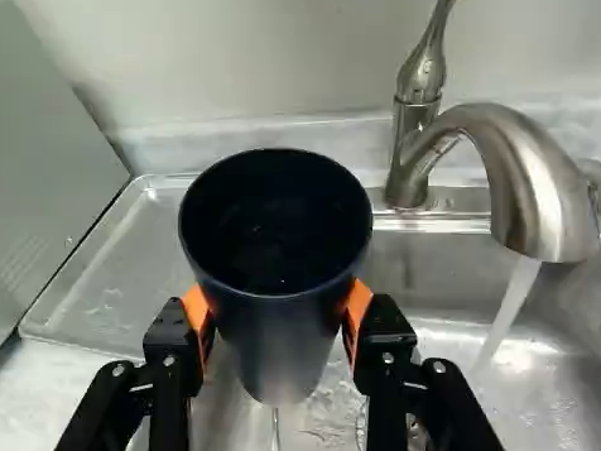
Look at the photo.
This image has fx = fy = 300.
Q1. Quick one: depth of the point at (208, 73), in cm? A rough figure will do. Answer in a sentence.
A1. The camera is separated from the point at (208, 73) by 45 centimeters.

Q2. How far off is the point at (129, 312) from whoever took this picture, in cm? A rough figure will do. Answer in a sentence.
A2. From the viewpoint of this photo, the point at (129, 312) is 38 centimeters away.

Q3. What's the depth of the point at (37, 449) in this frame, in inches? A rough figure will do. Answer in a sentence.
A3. The range from the camera to the point at (37, 449) is 11 inches.

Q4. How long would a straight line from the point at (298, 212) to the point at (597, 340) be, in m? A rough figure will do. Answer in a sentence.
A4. The distance separating the point at (298, 212) and the point at (597, 340) is roughly 0.50 meters.

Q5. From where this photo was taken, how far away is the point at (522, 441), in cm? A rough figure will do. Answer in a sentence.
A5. The point at (522, 441) has a depth from the camera of 41 centimeters.

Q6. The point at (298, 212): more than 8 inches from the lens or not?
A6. No

